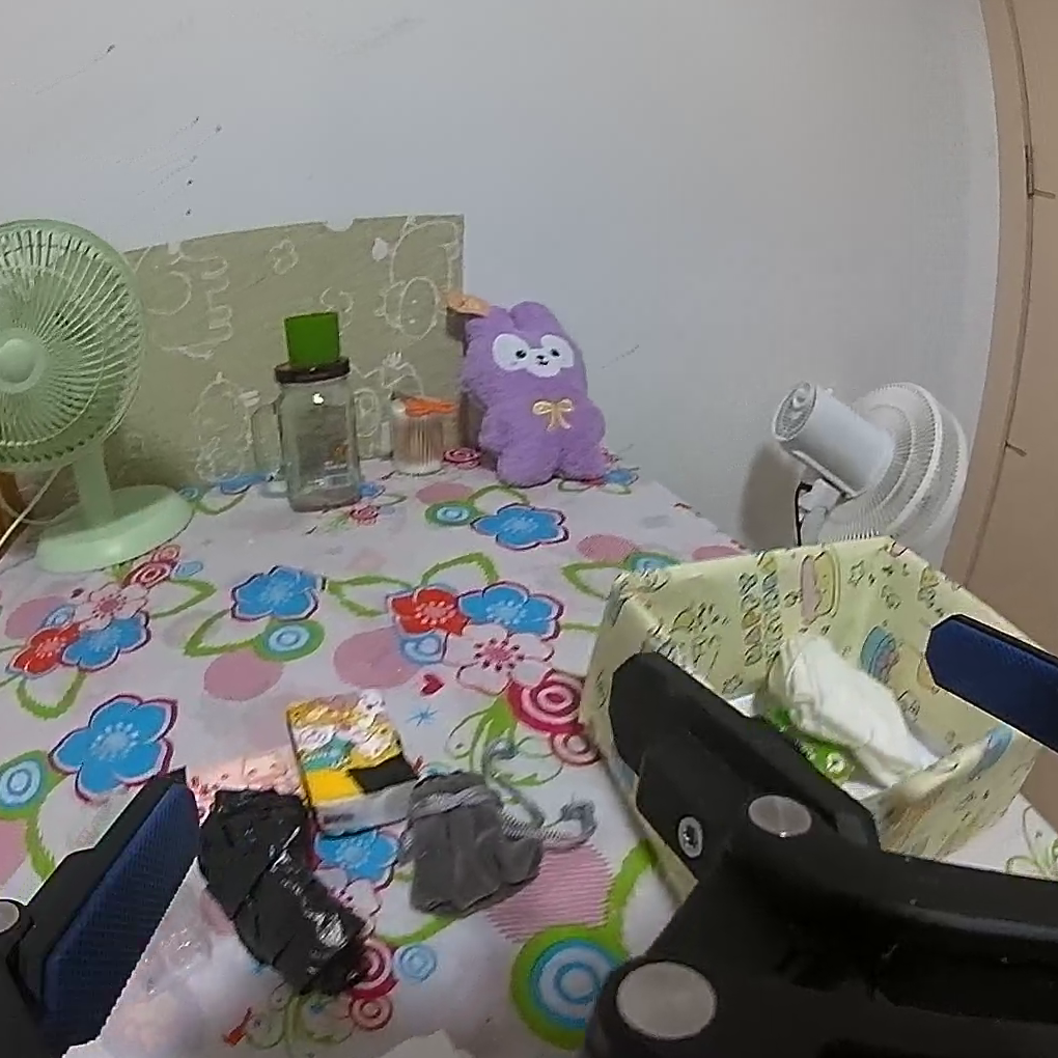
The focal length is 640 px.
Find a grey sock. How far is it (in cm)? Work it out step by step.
Location: (469, 846)
Edges: (407, 844), (543, 844)
Span in pixels = 543 − 407 = 136 px
True span ≈ 5.5 cm
Depth = focal length × true span ÷ span in pixels = 640 × 5.5 ÷ 136 = 25.9 cm
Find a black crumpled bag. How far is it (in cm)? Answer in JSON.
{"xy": [282, 888], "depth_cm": 22.1}
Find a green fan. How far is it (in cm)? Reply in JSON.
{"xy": [33, 374], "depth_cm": 39.1}
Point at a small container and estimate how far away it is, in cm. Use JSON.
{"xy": [422, 432], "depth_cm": 65.7}
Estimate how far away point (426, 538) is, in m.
0.547
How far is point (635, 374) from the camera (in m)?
0.773
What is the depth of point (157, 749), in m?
0.329
